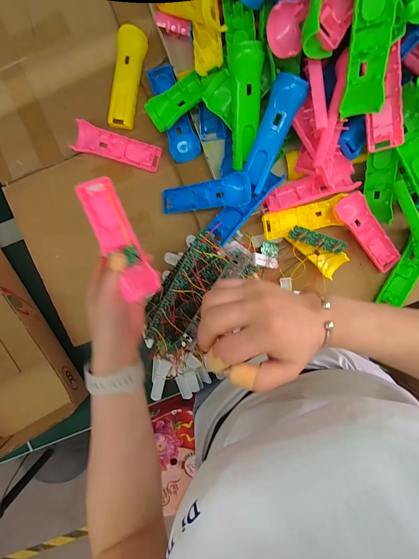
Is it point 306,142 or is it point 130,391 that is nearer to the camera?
point 130,391

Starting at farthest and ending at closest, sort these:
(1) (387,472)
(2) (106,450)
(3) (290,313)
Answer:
1. (2) (106,450)
2. (3) (290,313)
3. (1) (387,472)

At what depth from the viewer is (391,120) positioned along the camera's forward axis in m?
0.351

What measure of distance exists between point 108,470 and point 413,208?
55.3 centimetres

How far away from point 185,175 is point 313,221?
23.9cm

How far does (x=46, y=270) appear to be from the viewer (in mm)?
500

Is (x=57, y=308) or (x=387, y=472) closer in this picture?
(x=387, y=472)

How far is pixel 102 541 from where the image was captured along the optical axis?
0.271 m

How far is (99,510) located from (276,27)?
22.89 inches

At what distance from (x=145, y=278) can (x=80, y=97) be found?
393mm

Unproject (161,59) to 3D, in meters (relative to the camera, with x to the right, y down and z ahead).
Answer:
(-0.082, -0.372, 0.444)

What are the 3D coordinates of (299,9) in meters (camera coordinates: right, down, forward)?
(0.106, -0.317, 0.309)

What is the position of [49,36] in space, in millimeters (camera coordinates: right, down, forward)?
(-278, -421, 456)

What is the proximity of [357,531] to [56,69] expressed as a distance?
69.4 cm

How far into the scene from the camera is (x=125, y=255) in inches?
12.45

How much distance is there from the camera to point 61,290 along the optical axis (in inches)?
20.23

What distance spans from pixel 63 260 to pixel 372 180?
0.566 m

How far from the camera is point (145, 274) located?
330mm

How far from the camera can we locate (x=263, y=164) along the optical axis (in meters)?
0.404

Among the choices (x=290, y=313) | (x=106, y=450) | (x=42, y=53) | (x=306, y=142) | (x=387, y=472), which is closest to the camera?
(x=387, y=472)

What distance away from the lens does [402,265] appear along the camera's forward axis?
48.4cm

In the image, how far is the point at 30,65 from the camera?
0.459 meters
